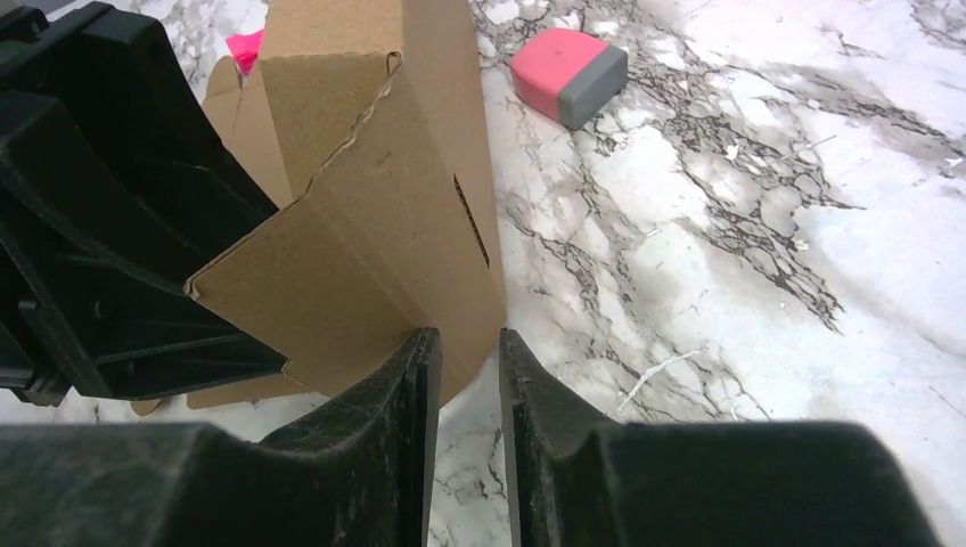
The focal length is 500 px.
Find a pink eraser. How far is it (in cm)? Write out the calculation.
Pixel: (569, 67)
Edges: (520, 50), (612, 96)
Apparent size = sqrt((612 - 520)^2 + (96 - 50)^2) = 103 px
True size: about 5.5 cm
Depth = focal length * true size / apparent size = 500 * 5.5 / 103 = 26.7 cm
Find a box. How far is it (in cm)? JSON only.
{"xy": [370, 264], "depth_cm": 11.7}
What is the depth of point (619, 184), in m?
0.236
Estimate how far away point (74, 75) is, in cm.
13.0
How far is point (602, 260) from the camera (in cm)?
22.0
